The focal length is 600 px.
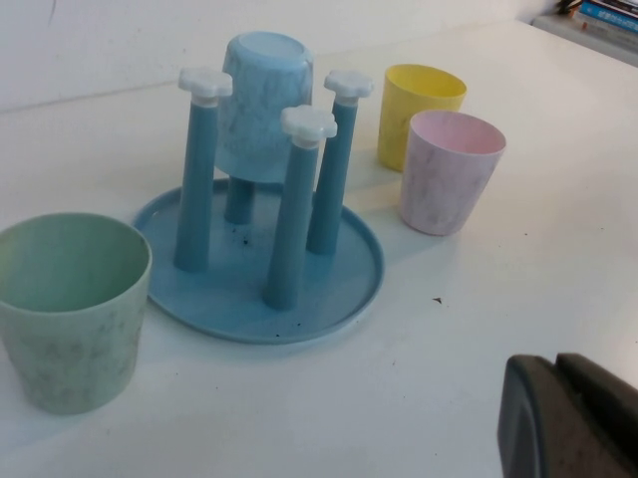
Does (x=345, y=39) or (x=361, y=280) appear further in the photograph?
(x=345, y=39)

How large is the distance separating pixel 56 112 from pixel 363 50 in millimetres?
465

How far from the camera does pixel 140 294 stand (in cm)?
29.6

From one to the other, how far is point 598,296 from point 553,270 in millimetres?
39

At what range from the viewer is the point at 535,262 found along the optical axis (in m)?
0.512

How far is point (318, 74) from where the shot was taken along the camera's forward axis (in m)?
0.778

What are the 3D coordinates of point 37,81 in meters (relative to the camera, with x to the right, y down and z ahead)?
(-0.270, -0.162, 0.591)

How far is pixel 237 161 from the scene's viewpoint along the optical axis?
1.418 ft

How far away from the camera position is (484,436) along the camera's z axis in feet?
1.167

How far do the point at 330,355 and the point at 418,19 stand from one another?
2.354 ft

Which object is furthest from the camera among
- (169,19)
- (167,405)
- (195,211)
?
(169,19)

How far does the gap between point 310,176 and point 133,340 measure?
136mm

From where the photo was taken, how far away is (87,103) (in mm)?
606

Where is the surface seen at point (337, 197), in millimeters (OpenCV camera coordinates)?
(16, -37, 443)

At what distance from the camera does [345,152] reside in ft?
1.384

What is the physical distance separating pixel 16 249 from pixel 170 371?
0.109 metres

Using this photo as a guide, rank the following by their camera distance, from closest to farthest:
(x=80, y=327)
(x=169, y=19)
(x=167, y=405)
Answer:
(x=80, y=327) < (x=167, y=405) < (x=169, y=19)

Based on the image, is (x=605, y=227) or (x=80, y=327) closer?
(x=80, y=327)

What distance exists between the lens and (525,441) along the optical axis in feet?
0.313

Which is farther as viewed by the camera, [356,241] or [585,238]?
[585,238]

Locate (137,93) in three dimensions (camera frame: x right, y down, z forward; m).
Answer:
(-0.189, -0.164, 0.643)

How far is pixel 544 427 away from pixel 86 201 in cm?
44.9

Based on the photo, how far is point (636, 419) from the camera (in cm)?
8.6
